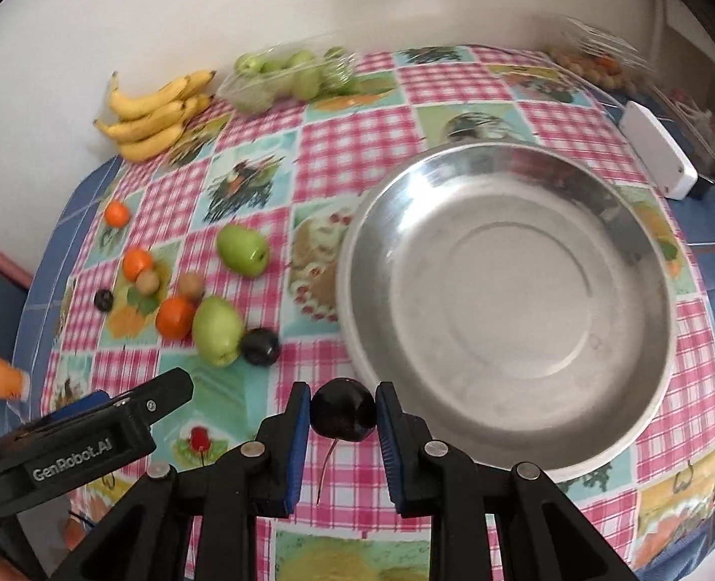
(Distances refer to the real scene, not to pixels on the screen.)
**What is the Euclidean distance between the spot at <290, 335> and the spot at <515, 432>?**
6.3in or so.

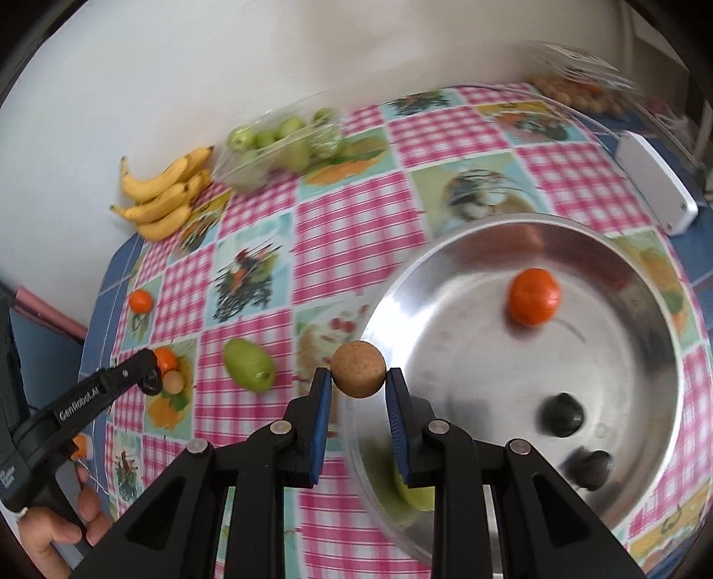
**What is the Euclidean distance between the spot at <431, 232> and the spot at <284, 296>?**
5.5in or so.

